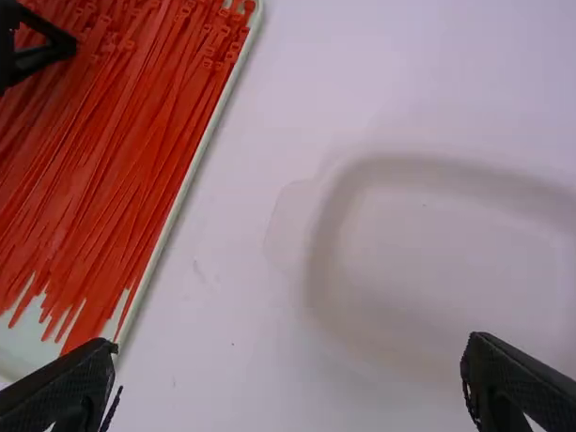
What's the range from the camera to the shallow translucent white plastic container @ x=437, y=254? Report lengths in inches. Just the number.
9.9

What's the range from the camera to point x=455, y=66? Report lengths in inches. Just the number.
11.2

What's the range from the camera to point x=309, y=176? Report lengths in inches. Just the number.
11.1

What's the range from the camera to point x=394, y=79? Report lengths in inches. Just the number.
11.4

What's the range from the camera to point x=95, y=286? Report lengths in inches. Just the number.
11.2

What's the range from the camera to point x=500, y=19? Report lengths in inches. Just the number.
11.3

